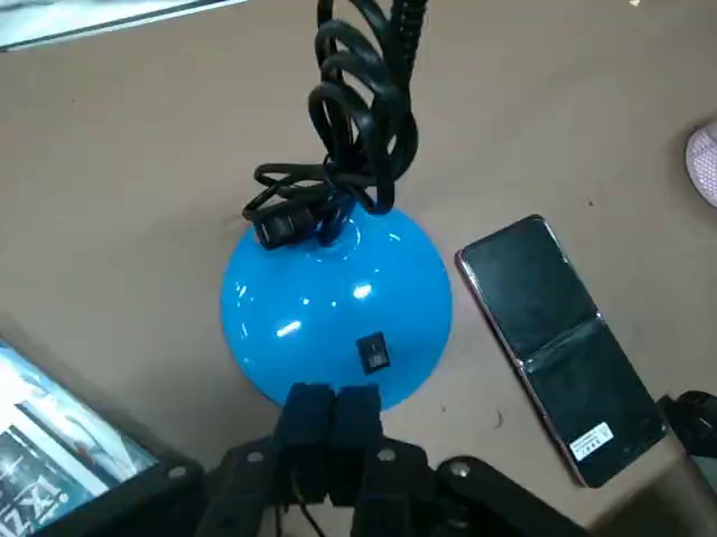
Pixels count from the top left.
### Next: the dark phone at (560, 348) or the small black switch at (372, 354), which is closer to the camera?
small black switch

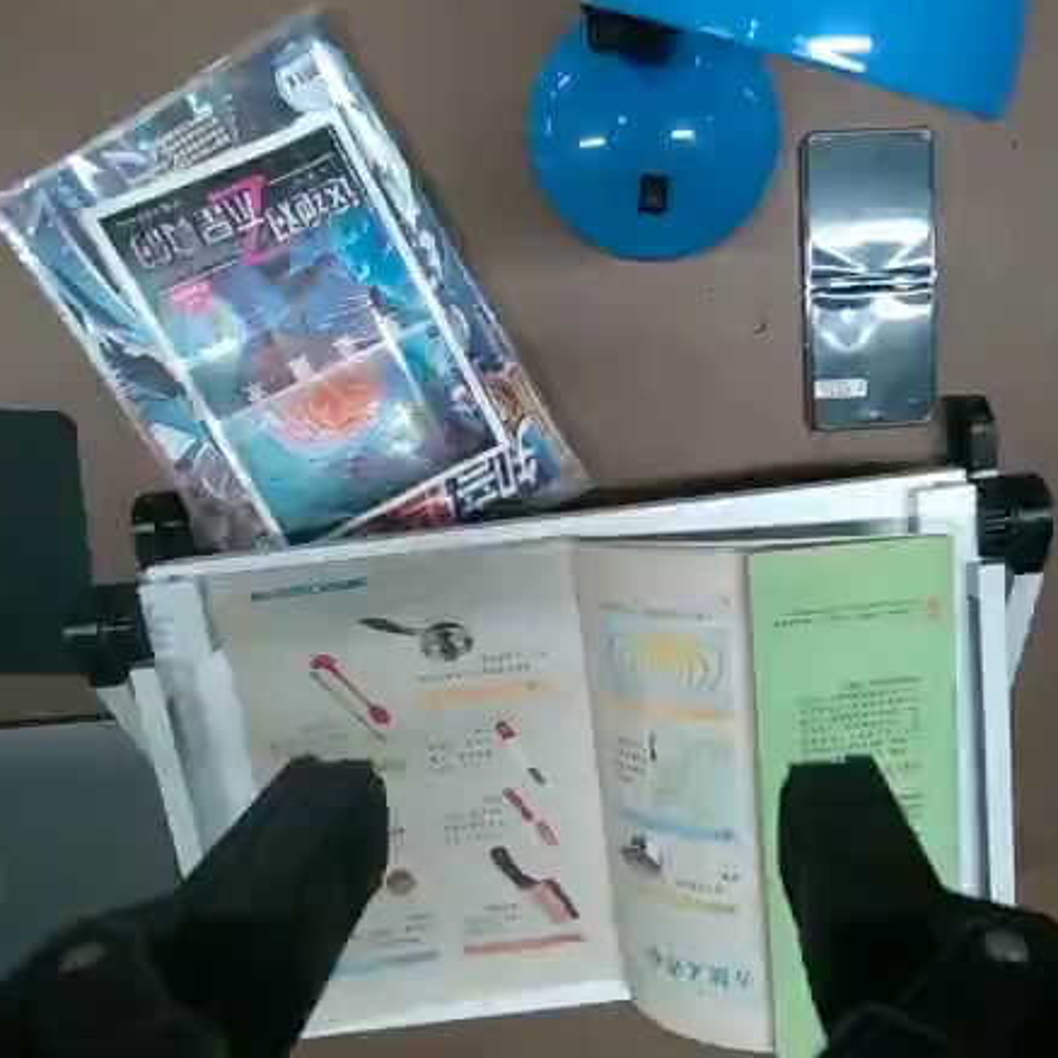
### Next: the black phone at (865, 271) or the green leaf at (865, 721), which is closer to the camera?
green leaf

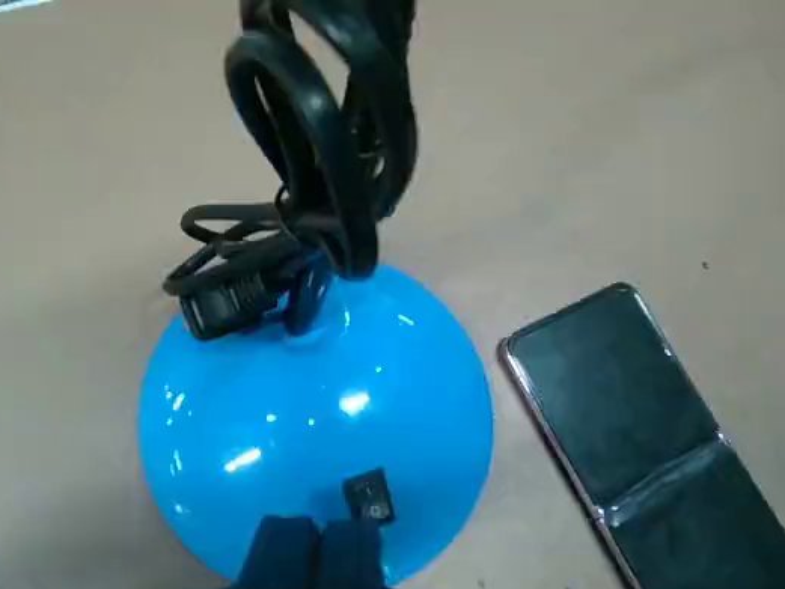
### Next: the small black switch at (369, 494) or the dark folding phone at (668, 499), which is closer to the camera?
small black switch

